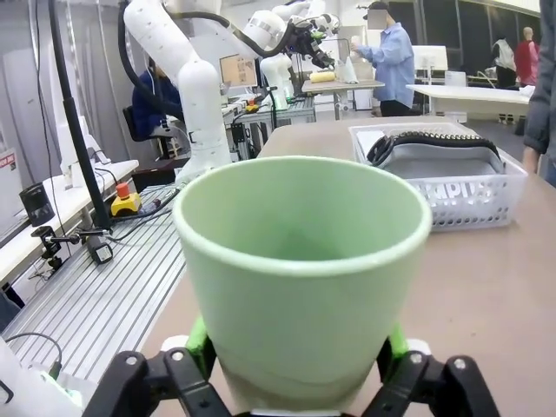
Prompt: The surface at (x=207, y=108) to the surface at (x=104, y=256), how far? Use a full sentence.
Response: As the crow flies, the surface at (x=207, y=108) to the surface at (x=104, y=256) is 45.5 cm.

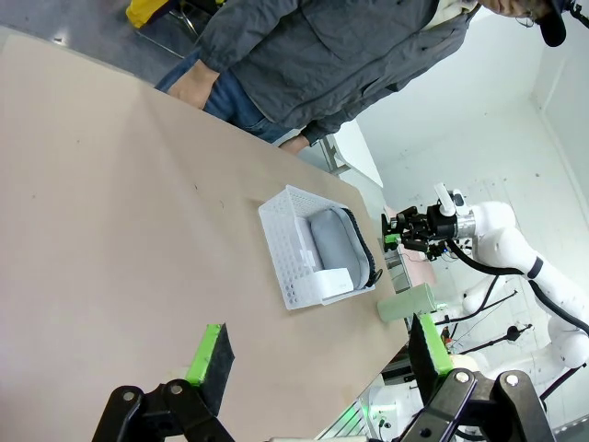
Prompt: The surface at (x=394, y=191) to the surface at (x=127, y=236), how far? Use a full sentence.
Response: As the crow flies, the surface at (x=394, y=191) to the surface at (x=127, y=236) is 335.8 cm.

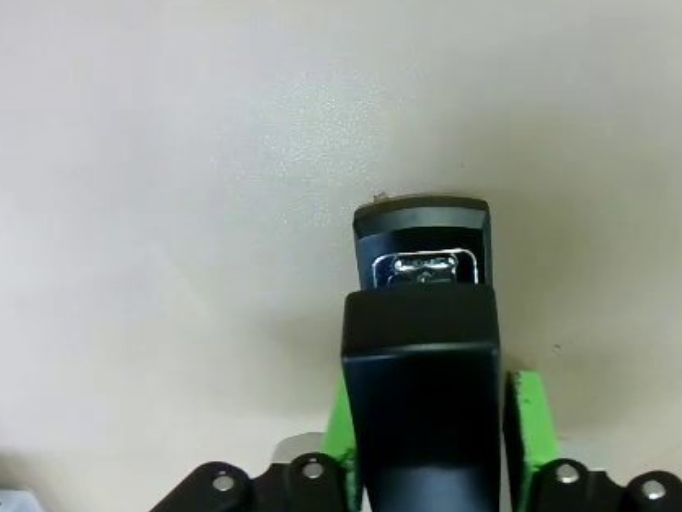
Prompt: The surface at (x=147, y=335) to the surface at (x=261, y=483), how far? Use a full sentence.
Response: As the crow flies, the surface at (x=147, y=335) to the surface at (x=261, y=483) is 7.4 cm.

